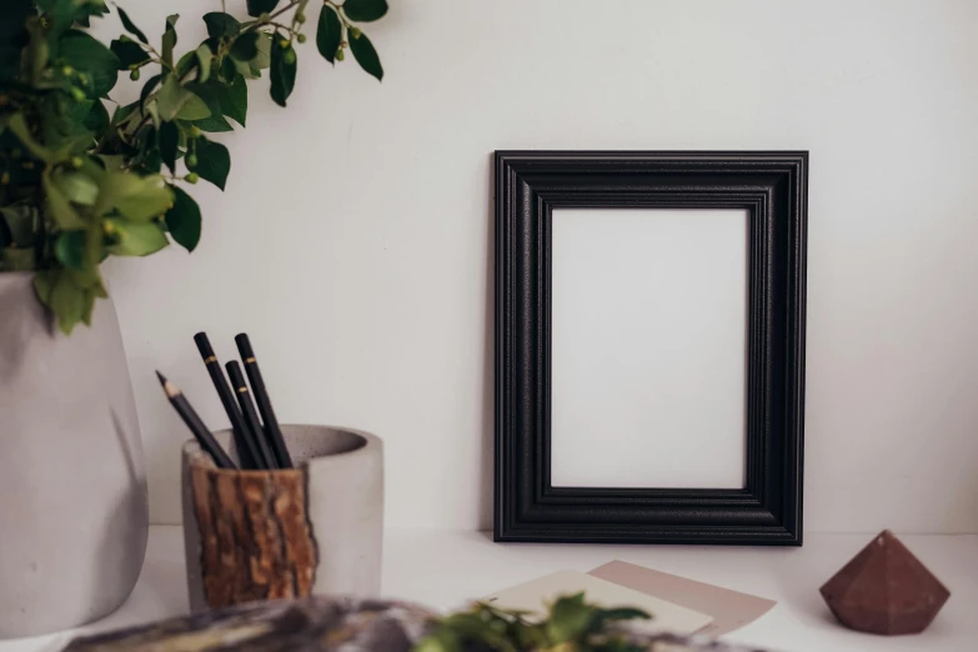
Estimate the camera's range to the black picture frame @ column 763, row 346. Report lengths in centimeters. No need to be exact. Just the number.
74
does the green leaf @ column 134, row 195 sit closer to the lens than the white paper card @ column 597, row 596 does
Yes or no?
Yes.
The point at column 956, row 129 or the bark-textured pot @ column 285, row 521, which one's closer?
bark-textured pot @ column 285, row 521
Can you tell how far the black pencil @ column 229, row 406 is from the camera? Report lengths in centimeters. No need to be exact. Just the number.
63
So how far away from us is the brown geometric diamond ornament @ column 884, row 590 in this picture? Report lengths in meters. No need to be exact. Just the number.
0.61
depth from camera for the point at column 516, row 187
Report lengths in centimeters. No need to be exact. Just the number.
74
